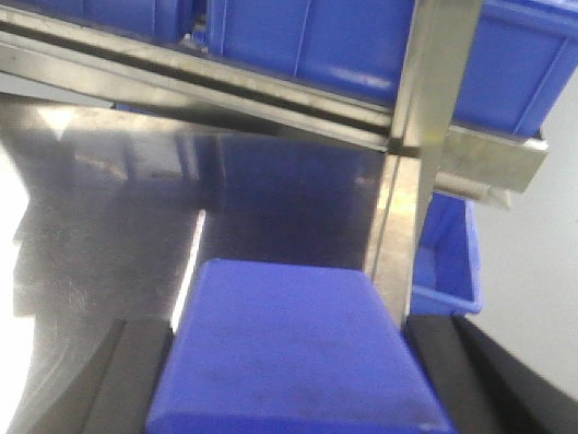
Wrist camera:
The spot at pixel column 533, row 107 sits 64.8 cm from the camera.
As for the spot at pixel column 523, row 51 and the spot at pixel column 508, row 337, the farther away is the spot at pixel column 508, row 337.
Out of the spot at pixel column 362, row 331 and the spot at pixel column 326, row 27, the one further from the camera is the spot at pixel column 326, row 27.
